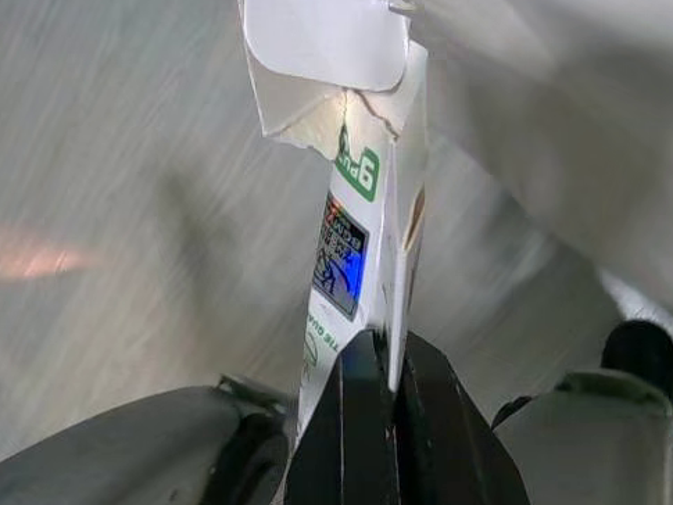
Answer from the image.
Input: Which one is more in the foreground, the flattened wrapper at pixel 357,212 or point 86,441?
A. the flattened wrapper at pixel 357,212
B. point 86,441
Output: A.
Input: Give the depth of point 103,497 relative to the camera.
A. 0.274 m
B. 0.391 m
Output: A.
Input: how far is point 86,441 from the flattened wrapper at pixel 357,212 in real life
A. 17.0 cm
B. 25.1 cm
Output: B.
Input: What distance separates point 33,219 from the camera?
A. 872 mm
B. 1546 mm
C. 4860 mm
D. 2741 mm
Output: A.
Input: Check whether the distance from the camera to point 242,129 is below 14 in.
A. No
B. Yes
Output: A.
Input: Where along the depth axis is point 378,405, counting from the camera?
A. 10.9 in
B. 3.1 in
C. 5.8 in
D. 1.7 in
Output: B.
